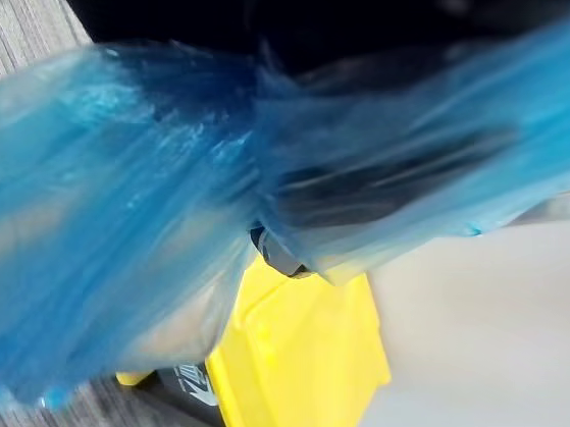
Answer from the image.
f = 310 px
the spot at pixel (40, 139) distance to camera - 3.3 inches
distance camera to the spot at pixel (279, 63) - 2.1 inches
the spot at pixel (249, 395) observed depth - 11.9 inches
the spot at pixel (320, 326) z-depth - 15.4 inches
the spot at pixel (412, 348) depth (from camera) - 22.5 inches
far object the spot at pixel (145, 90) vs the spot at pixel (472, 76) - The spot at pixel (145, 90)
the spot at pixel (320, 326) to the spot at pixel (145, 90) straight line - 14.6 inches
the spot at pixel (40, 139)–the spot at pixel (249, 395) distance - 11.6 inches
